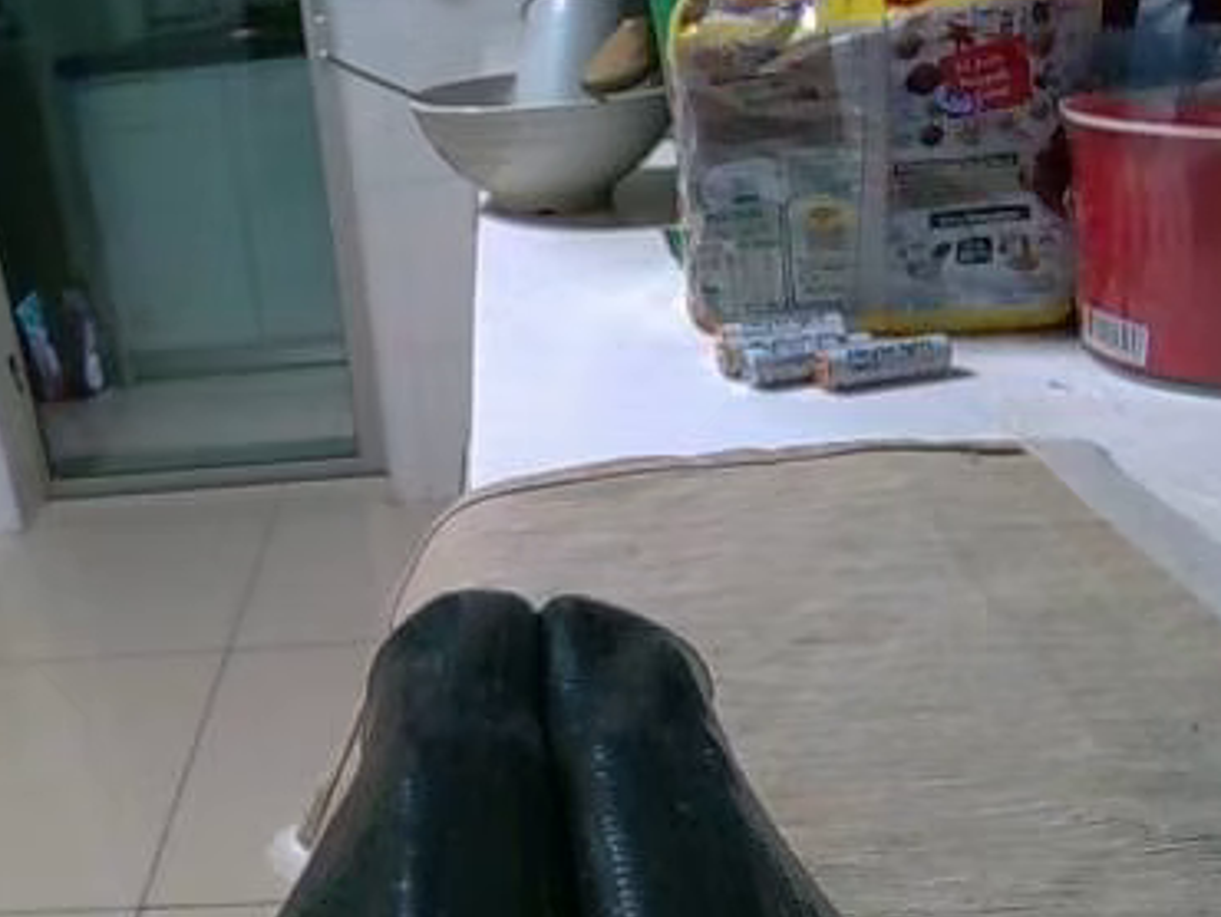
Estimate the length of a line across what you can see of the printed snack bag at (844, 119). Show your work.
True span ≈ 13.2 cm
Endpoints: (677, 131), (1055, 106)
Span in the image = √((1055 − 677)² + (131 − 106)²) = 379 px
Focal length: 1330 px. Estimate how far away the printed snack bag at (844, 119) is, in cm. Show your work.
Depth = focal length × true span ÷ span in the image = 1330 × 13.2 ÷ 379 = 46.3 cm
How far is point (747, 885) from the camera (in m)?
0.066
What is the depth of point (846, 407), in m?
0.456
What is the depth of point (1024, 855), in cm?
23.9
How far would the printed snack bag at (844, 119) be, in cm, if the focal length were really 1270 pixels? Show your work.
Depth = focal length × true span ÷ span in the image = 1270 × 13.2 ÷ 379 = 44.2 cm
